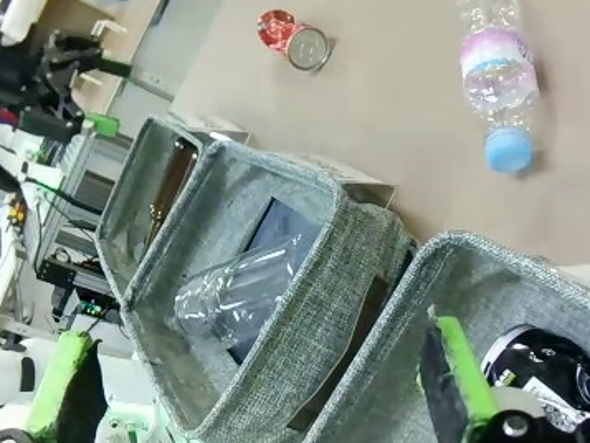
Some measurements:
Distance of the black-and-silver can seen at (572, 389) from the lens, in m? The camera is 0.275 m from the black-and-silver can seen at (572, 389).
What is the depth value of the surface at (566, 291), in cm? It's about 26.6 cm away.
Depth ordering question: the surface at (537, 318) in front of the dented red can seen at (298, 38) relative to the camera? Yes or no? yes
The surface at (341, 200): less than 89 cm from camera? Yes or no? yes
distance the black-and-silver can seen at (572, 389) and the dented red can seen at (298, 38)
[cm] Somewhere around 52.0 cm.
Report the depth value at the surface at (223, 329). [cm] It's roughly 64.0 cm from the lens.
